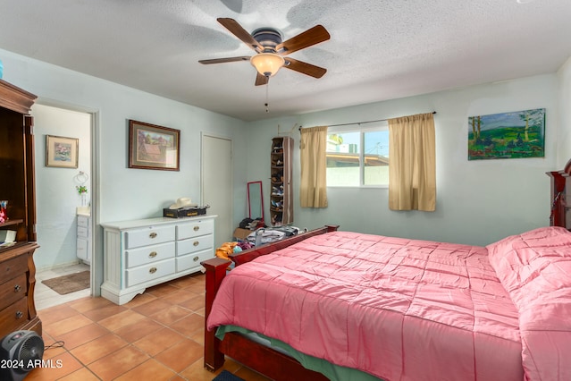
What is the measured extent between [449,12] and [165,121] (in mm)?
3330

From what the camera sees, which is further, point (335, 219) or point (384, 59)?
point (335, 219)

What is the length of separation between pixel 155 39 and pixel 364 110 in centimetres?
275

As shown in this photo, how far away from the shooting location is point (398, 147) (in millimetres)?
3535

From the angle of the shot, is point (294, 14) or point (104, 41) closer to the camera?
point (294, 14)

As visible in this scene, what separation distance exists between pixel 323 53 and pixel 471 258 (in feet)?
6.78

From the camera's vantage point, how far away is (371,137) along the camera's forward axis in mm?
3870

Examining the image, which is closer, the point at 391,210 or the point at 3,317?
the point at 3,317

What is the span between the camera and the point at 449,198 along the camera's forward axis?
10.8ft

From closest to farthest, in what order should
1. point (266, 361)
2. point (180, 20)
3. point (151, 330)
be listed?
point (266, 361) → point (180, 20) → point (151, 330)

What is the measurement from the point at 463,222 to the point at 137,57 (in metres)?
3.90

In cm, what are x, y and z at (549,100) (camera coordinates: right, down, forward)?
(272, -93, 279)

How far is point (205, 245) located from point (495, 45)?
3.77m

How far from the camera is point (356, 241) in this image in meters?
2.69

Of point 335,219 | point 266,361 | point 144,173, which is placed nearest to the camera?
point 266,361

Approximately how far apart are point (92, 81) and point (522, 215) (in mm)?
4876

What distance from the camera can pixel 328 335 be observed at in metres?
1.30

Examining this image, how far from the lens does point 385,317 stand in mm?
1203

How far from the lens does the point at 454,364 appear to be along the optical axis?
3.37 ft

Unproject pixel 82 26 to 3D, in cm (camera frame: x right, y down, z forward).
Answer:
(-148, -120, 197)

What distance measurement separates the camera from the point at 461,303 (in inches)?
50.8

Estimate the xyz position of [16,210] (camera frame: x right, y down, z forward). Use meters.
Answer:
(-2.05, 0.15, 2.06)

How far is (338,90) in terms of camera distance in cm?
332
